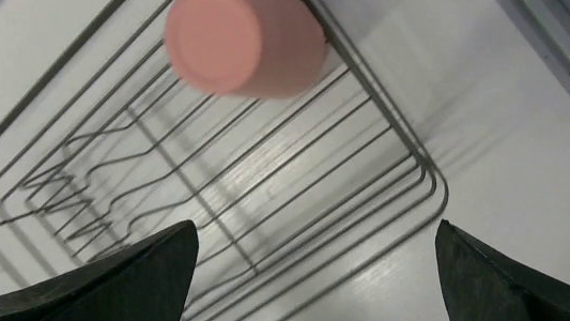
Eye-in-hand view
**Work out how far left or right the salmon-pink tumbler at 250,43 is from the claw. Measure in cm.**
4.0 cm to the left

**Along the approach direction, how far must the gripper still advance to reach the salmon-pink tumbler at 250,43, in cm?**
12.9 cm

